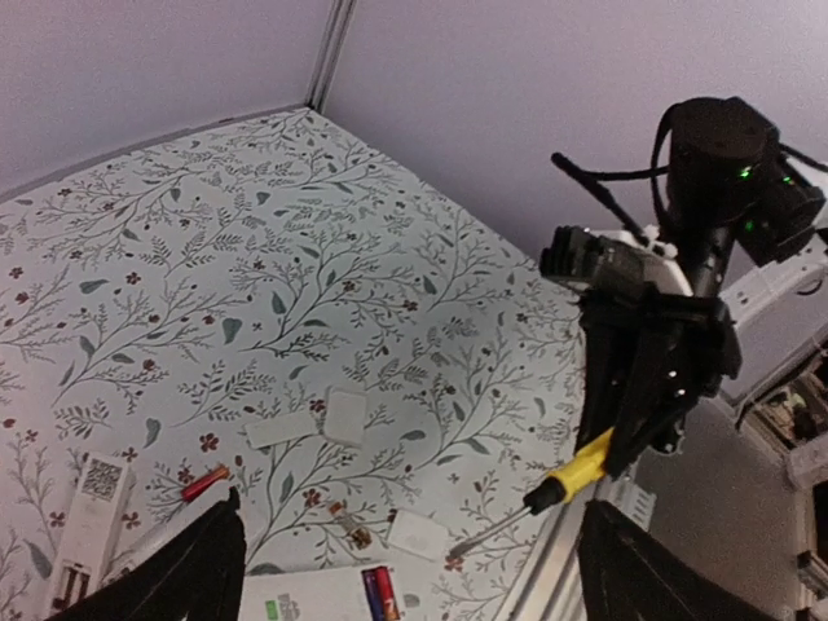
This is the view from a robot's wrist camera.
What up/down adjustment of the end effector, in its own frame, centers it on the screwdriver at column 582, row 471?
down 3.1 inches
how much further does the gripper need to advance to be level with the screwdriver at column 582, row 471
about 3.4 inches
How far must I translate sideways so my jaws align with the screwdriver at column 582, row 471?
right 3.5 inches
